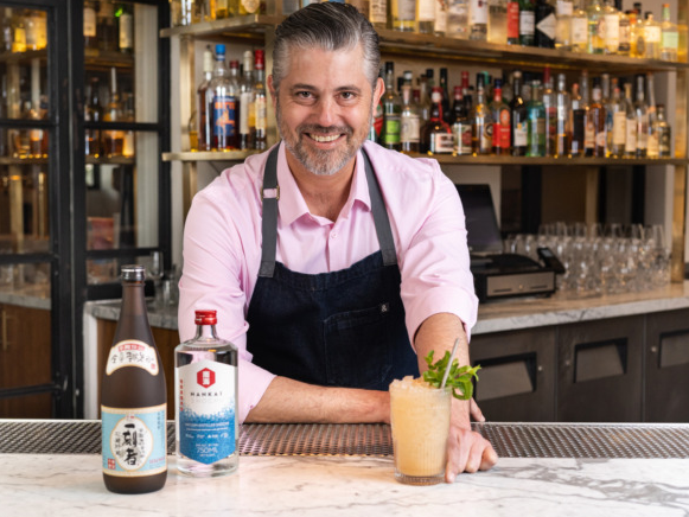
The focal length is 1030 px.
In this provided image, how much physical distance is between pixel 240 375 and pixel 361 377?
0.47 meters

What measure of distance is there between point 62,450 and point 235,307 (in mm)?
589

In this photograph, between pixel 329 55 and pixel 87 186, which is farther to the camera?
pixel 87 186

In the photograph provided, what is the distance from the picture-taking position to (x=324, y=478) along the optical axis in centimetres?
142

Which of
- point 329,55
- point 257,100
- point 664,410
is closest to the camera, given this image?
point 329,55

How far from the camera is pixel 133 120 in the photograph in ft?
12.7

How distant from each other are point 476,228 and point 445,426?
2.83 m

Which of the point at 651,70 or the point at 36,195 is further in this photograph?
the point at 651,70

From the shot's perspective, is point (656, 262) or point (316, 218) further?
point (656, 262)

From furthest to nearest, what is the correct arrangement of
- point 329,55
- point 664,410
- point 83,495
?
point 664,410 > point 329,55 > point 83,495

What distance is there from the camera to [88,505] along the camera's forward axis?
4.27 ft

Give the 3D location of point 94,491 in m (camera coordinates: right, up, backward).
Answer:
(-0.33, -0.31, -1.36)

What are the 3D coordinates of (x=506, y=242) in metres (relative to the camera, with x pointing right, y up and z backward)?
(0.67, 0.07, -4.29)

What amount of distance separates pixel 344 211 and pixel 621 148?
257 centimetres

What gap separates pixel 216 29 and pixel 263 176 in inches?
51.1

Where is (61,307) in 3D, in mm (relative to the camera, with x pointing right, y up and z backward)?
(-1005, -174, -3649)

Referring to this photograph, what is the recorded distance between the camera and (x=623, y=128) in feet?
14.7

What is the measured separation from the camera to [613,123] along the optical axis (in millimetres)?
4456

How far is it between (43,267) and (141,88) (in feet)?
2.53

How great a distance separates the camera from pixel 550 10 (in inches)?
163

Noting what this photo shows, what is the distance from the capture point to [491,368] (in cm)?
349

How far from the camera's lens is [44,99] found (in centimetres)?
361

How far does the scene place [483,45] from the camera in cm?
385
